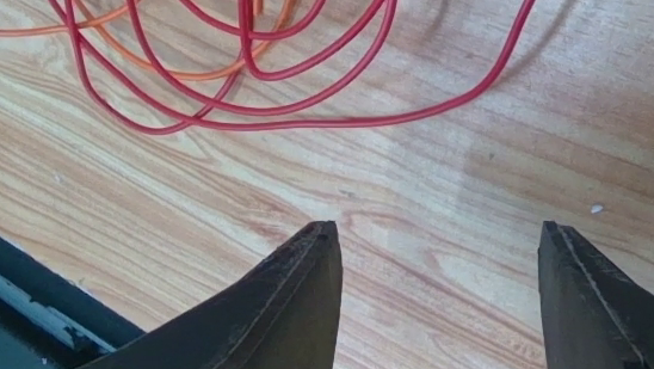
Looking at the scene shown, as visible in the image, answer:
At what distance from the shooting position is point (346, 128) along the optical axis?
0.615ft

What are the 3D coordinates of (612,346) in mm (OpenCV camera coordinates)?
(31, 18, 81)

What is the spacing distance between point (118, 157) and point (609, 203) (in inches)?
6.02

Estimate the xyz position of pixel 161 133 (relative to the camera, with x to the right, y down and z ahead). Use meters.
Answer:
(-0.044, -0.014, 0.217)

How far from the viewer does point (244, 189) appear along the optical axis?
21.5 centimetres

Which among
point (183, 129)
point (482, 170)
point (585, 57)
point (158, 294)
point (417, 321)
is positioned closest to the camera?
point (585, 57)

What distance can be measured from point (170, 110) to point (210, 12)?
0.094ft

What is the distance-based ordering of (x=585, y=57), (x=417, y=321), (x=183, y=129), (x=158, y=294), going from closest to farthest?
(x=585, y=57), (x=417, y=321), (x=183, y=129), (x=158, y=294)

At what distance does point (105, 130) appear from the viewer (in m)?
0.246

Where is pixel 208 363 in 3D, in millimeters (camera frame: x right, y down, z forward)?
(-12, 19, 83)

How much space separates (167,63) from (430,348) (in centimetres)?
10.5

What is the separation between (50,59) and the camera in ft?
0.826

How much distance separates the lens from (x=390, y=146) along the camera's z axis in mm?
181

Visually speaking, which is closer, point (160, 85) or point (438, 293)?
point (438, 293)

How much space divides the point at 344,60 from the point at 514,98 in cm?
4.4

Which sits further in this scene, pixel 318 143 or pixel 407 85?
pixel 318 143

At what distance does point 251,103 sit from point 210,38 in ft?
0.067

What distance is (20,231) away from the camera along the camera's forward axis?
29.3 cm

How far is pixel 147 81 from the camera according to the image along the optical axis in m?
0.227

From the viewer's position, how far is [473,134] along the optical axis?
0.543 ft

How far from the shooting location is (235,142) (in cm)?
21.2

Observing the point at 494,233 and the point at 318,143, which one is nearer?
the point at 494,233
